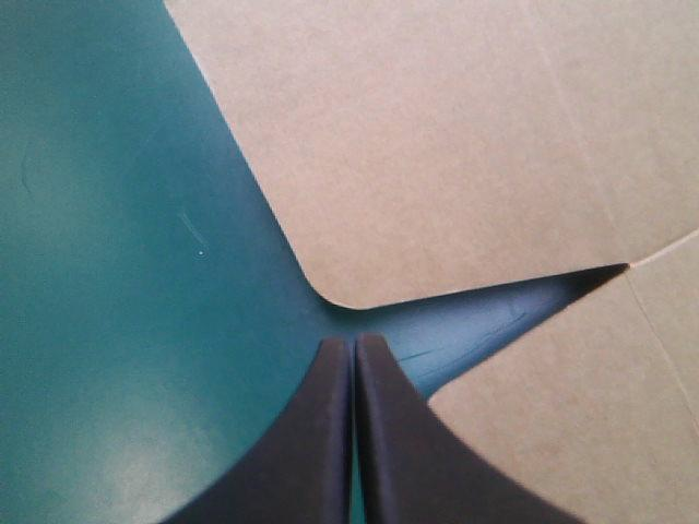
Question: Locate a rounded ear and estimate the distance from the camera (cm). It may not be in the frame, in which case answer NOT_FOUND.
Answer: NOT_FOUND

